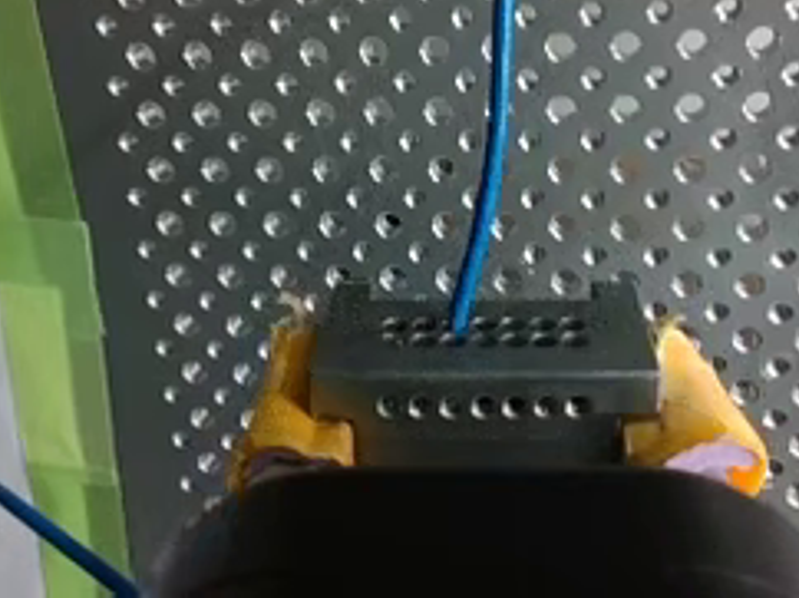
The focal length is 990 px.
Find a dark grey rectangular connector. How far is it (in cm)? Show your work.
Location: (506, 394)
Endpoints: (312, 373), (658, 373)
Apparent size = 658 - 312 = 346 px
Physical size ≈ 4.2 cm
Depth = focal length · physical size / apparent size = 990 · 4.2 / 346 = 12.0 cm
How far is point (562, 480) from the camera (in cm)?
8.4
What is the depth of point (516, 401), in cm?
12.2
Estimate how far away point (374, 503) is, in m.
0.08
